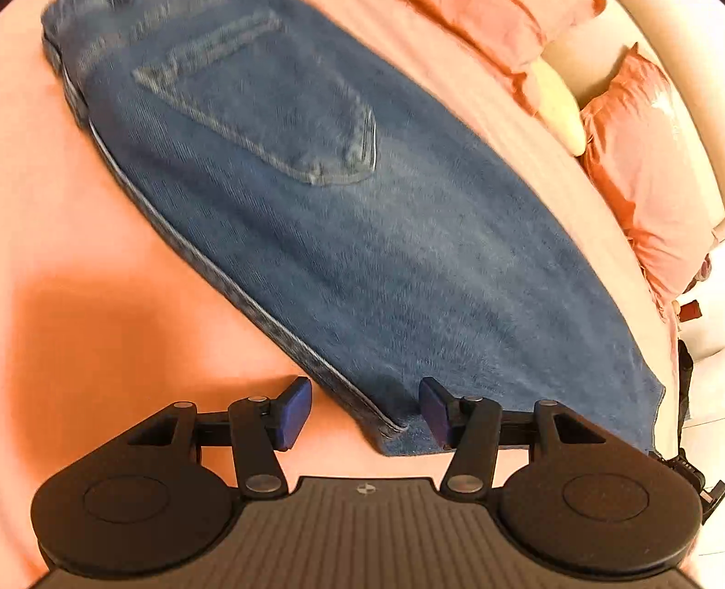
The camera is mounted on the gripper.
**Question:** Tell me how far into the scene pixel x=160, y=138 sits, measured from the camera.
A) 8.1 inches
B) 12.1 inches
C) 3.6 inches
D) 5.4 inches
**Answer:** D

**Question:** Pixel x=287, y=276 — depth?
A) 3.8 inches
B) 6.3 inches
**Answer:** B

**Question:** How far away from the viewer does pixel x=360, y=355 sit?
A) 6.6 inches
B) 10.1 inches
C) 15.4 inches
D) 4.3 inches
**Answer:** A

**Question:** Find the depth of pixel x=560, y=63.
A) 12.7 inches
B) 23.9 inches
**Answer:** B

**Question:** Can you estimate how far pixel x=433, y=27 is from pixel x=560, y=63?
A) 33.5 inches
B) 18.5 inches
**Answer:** B

